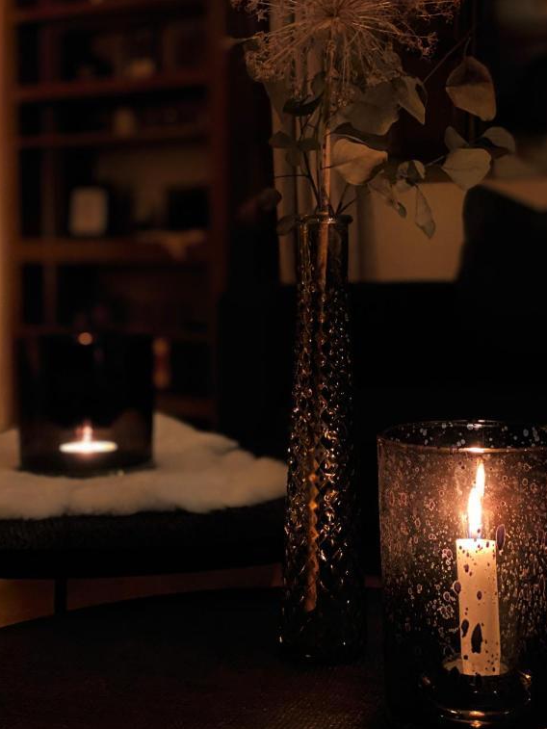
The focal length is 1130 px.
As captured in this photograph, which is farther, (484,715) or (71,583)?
(71,583)

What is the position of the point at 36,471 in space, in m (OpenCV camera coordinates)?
(-0.24, 0.11, 1.16)

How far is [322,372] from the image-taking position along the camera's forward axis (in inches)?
29.3

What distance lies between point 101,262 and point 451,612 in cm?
405

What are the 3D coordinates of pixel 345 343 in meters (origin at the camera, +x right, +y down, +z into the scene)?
(0.05, -0.01, 0.75)

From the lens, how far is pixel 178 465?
1.21 metres

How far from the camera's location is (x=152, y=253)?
431cm

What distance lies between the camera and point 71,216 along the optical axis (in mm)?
4700

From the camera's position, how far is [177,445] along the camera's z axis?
4.30 ft

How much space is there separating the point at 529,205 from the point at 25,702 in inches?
62.9

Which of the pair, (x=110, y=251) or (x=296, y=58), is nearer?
(x=296, y=58)

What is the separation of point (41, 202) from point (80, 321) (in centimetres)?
53

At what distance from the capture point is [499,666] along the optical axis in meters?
0.61

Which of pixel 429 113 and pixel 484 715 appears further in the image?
pixel 429 113

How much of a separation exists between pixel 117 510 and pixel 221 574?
4.05ft

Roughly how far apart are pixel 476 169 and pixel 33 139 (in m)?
4.13

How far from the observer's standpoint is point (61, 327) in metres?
4.73

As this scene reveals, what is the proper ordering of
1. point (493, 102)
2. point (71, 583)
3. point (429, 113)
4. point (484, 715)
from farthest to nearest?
point (71, 583), point (429, 113), point (493, 102), point (484, 715)

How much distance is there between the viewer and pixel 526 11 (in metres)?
3.71

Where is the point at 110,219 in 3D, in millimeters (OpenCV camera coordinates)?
(-675, -601, 4683)

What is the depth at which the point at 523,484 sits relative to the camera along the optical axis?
23.8 inches

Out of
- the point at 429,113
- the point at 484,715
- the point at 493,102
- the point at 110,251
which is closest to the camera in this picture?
the point at 484,715

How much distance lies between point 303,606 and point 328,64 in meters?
0.35
